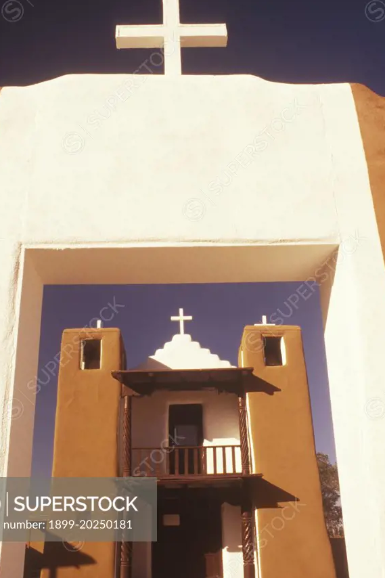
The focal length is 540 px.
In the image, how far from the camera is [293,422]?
14287mm

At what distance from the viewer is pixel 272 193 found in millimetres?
3530

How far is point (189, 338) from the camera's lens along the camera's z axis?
53.9 ft

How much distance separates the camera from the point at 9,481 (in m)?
2.92

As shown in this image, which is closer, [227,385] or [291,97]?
[291,97]

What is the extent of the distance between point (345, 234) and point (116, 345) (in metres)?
12.4

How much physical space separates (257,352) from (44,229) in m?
12.4

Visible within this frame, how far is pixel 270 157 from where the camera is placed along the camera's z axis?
365 cm

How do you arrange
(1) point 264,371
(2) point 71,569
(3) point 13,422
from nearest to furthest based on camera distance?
(3) point 13,422
(2) point 71,569
(1) point 264,371

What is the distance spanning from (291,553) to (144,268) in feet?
37.5

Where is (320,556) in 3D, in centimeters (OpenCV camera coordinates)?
(303, 633, 1278)

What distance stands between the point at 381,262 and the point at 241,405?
11.6 meters

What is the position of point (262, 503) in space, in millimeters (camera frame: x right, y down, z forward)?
(1755, 5412, 13577)

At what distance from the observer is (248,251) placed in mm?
3466

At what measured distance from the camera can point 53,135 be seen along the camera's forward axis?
3.67 meters

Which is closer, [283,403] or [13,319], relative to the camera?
[13,319]

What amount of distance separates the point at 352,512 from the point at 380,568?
31cm

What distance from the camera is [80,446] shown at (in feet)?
45.4

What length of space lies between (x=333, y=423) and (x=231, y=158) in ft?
6.01

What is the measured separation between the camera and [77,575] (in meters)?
12.5

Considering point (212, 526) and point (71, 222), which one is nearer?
point (71, 222)

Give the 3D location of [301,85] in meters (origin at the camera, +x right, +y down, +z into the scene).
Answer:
(0.79, -1.48, 3.95)

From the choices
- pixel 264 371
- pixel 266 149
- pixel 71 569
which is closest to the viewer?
pixel 266 149
